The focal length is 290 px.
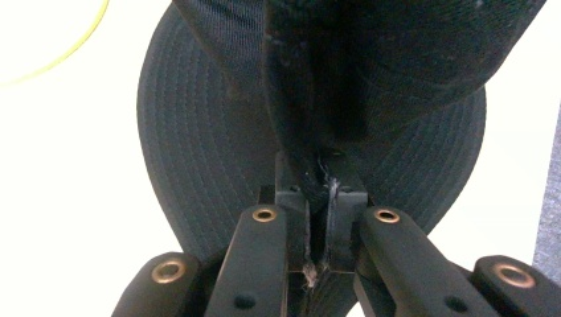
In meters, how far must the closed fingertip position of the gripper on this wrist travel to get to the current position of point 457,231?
0.126

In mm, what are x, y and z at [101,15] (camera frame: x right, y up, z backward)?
(-128, 103, -204)

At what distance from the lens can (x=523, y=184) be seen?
0.616ft

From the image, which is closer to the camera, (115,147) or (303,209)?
(303,209)

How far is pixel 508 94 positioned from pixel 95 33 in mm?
298

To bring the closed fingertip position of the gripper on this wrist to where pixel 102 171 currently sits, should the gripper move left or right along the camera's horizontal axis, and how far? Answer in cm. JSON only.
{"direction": "left", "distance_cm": 11.7}

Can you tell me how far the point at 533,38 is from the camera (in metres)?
0.223

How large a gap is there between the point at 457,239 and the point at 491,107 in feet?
0.326

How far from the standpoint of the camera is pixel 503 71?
212 mm

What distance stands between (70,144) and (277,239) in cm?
17.5

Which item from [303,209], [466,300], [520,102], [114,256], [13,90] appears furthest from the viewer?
[520,102]

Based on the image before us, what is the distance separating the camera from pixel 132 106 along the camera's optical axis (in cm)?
18.7

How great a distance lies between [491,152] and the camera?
19.3 cm

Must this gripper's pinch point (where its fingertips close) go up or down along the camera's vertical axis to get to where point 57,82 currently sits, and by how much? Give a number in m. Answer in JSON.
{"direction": "up", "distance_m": 0.057}

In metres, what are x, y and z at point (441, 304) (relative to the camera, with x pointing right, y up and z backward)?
(0.027, -0.025, -0.048)

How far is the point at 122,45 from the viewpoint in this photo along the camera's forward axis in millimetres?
199

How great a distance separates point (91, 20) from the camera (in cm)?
20.3

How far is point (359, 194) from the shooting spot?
0.078m

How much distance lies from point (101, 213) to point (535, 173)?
277 mm

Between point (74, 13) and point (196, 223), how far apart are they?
7.18 inches

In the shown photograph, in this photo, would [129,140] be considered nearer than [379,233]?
No

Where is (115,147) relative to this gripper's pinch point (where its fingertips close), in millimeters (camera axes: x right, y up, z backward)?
(-111, 13, -66)

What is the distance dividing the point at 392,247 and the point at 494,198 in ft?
0.549

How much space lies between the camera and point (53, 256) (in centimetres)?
16.0

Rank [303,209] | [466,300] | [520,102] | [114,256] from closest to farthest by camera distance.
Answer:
1. [466,300]
2. [303,209]
3. [114,256]
4. [520,102]

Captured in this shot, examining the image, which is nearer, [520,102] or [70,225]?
[70,225]

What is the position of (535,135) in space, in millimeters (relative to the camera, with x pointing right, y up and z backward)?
(177, 16, -198)
